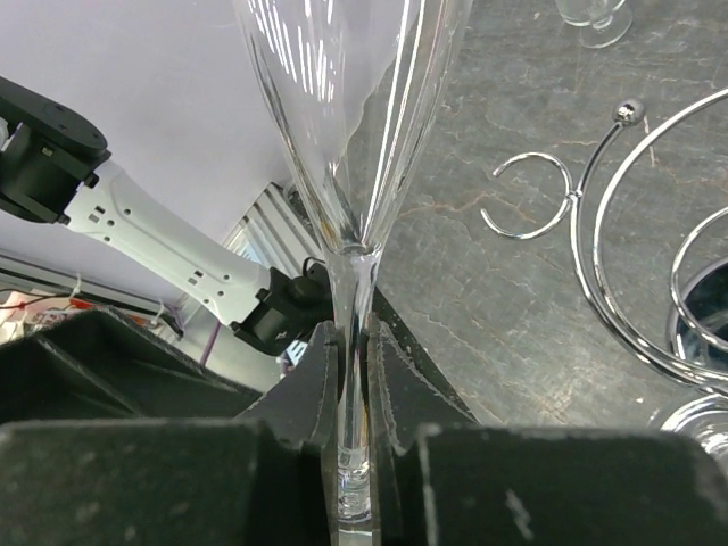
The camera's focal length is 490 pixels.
From the camera, how far is point x=48, y=94 in cm?
Answer:
58.3 centimeters
Point x=526, y=191 is how far from the camera in cm?
Answer:
53.4 centimeters
how far away is point x=659, y=232 from the camera in this shot
(Unit: cm)
Answer:
44.1 centimeters
What is the direct line distance between point x=152, y=228 and point x=275, y=307 in cm?
Answer:
14.2 centimeters
How much distance separates the camera from point x=352, y=308 in cm?
Answer:
12.0 centimeters
need distance point x=352, y=308 to point x=526, y=191
(Unit: cm)
Answer:
46.2 centimeters
How far are point x=659, y=232 and point x=48, y=94 from each other in cm?
Answer:
68.3 centimeters
Is it the case that point x=152, y=228 lies farther from the camera than point x=174, y=394?
Answer:
yes
